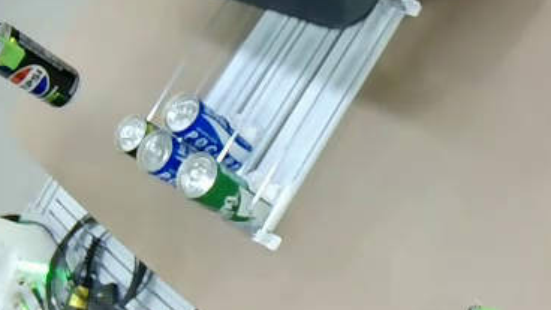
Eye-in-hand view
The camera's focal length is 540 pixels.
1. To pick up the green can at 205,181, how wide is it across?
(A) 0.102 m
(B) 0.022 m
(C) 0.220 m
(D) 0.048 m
D
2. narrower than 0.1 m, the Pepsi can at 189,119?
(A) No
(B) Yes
B
